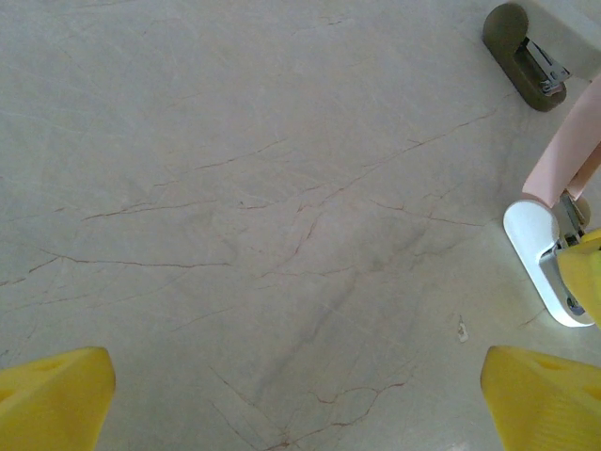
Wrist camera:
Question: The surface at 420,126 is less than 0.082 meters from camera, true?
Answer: No.

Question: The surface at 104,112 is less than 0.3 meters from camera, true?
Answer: Yes.

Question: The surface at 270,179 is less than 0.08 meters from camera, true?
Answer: No.

